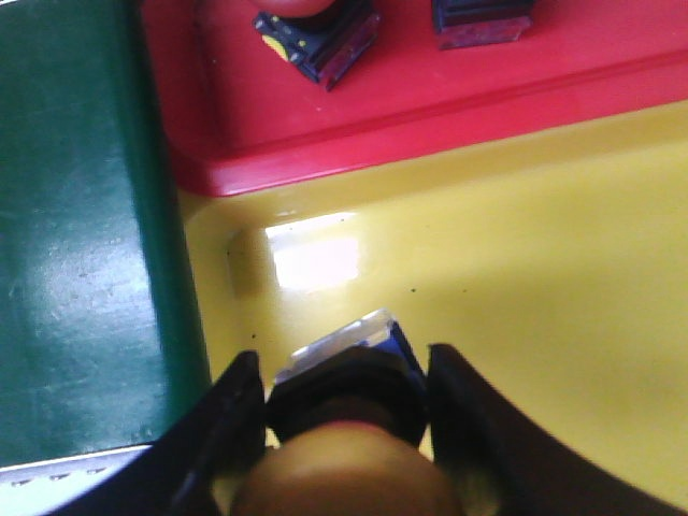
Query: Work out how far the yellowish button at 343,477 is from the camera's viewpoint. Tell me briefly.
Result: Roughly 3.0 in.
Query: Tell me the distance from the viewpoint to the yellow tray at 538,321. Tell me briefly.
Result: I'd estimate 8.7 in.
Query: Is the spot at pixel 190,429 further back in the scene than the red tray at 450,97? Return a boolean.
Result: False
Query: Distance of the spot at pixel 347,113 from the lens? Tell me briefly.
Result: 9.0 in, roughly.
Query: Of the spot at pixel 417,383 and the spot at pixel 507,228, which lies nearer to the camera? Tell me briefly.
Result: The spot at pixel 417,383 is closer.
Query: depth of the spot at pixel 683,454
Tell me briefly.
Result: That's 8.5 in.
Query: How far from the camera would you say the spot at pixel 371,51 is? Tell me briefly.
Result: It's roughly 9.0 in from the lens.
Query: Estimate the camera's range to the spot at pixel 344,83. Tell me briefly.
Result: About 9.0 in from the camera.
